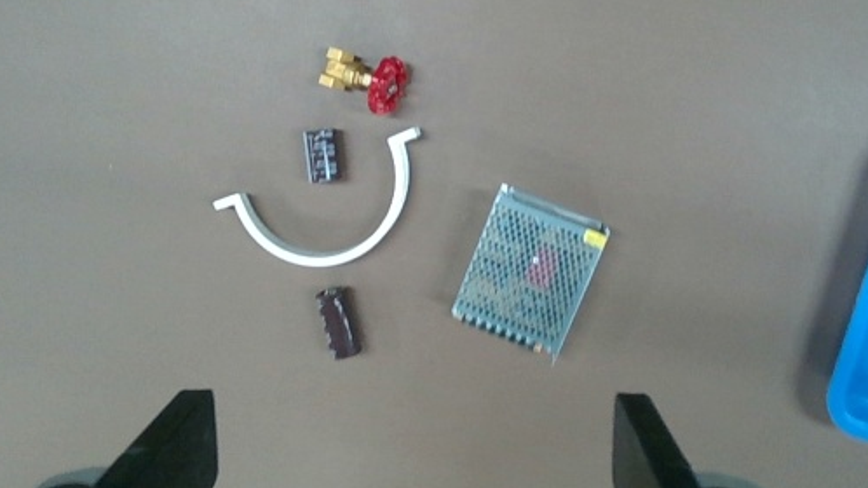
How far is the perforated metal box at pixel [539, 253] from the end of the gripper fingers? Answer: About 42.1 cm
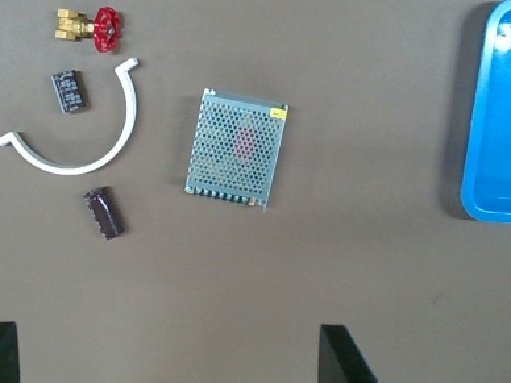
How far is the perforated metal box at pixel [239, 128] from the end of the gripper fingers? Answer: About 44.2 cm
